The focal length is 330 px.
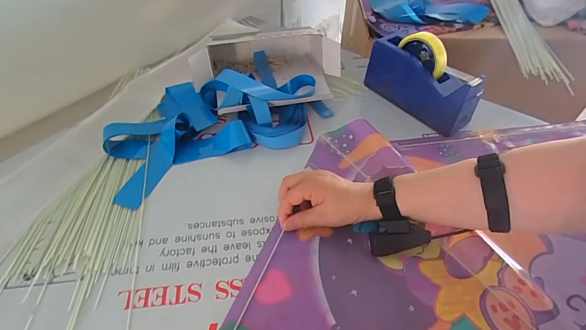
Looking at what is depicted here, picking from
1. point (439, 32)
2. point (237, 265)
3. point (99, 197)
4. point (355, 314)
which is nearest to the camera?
point (355, 314)

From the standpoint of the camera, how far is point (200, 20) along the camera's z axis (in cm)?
74.6

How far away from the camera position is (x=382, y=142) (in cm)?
49.7

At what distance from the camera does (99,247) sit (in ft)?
1.362

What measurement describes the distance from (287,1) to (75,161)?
0.714m

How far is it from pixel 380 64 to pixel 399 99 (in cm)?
7.4

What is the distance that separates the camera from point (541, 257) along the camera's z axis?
0.414 m

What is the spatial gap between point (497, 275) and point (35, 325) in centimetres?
52.5

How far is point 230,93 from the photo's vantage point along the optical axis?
0.546 m

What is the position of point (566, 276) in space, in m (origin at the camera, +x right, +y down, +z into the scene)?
(0.329, 0.134, 0.391)

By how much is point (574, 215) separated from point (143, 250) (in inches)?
18.76

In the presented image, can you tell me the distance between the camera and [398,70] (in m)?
0.581

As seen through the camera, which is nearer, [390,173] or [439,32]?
[390,173]

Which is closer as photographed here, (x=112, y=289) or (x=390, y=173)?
(x=112, y=289)

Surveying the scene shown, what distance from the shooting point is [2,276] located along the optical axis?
0.390 m

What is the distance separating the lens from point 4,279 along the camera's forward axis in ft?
1.274

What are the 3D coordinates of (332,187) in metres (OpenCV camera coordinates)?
(0.049, 0.028, 0.407)

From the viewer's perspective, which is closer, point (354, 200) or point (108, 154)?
point (354, 200)

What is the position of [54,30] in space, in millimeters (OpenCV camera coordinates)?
(-492, -277, 672)

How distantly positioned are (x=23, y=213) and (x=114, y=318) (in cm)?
21.8

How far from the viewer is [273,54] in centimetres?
67.3

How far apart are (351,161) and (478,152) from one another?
21.5 centimetres

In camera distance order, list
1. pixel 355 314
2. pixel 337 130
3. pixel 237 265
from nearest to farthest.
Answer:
pixel 355 314 < pixel 237 265 < pixel 337 130
